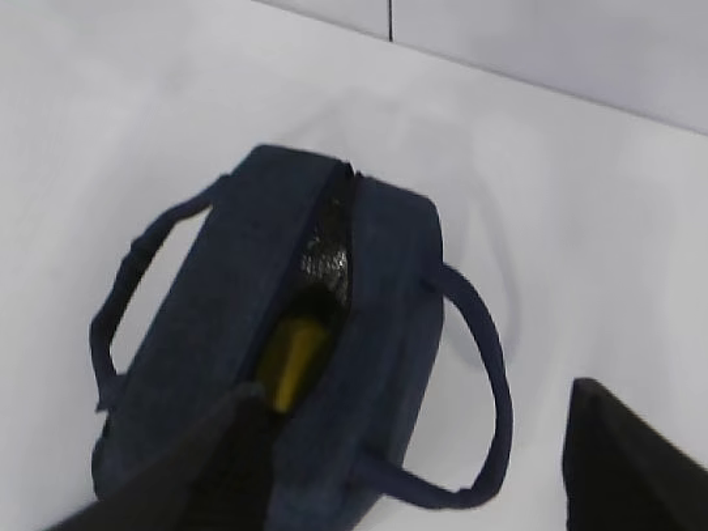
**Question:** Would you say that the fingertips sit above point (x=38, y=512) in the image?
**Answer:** Yes.

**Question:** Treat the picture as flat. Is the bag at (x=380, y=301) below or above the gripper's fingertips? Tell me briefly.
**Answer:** In the picture, the bag at (x=380, y=301) is above the gripper's fingertips.

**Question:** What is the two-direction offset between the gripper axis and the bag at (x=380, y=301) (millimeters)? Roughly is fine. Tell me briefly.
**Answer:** You'd move 13 millimeters to the left and 65 millimeters down.

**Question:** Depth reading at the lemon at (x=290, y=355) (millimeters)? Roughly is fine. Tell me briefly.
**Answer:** 418 millimeters or so.

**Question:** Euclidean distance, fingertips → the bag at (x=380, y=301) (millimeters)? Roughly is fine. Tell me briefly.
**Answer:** 203 millimeters, roughly.

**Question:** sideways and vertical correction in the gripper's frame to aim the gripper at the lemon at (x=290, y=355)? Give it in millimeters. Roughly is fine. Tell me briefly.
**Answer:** Go 76 millimeters to the left and 138 millimeters down.

